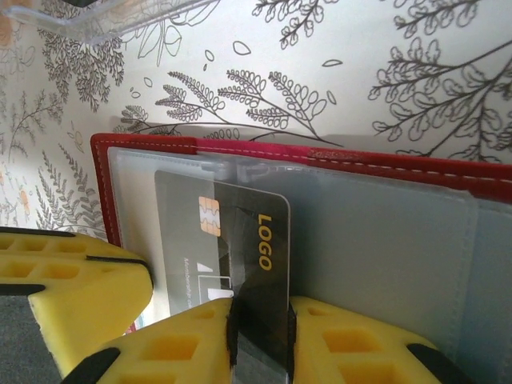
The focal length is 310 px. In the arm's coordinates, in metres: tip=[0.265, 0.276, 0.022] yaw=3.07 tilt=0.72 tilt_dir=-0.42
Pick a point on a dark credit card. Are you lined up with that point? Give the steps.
Dark credit card: pixel (240, 232)
Going straight down, the gripper lands at: (262, 310)
Error right in the picture ~ -0.004 m
Error up in the picture ~ 0.026 m
Picture right, in the arm's axes = (cos(yaw), sin(yaw)) = (cos(3.07), sin(3.07)) = (-0.997, 0.072)
Picture up, in the arm's axes = (-sin(yaw), cos(yaw)) = (-0.072, -0.997)
Move = error right * picture right + error up * picture up = -0.004 * (-0.997, 0.072) + 0.026 * (-0.072, -0.997) = (0.002, -0.026) m
New position = tip + move = (0.265, 0.276) + (0.002, -0.026) = (0.267, 0.250) m
Length of the move = sqrt(0.002**2 + (-0.026)**2) = 0.026 m
Lined up (within 0.02 m)? 0.026 >= 0.02, so no
